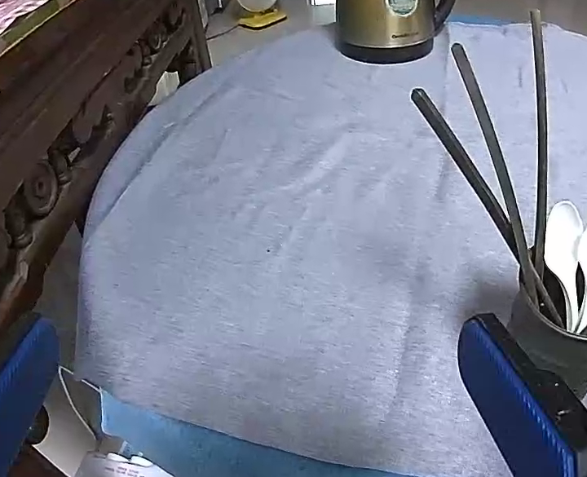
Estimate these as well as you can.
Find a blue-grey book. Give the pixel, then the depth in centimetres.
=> Blue-grey book not found
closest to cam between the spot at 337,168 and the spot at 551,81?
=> spot at 337,168
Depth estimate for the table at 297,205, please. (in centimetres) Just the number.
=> 47.8
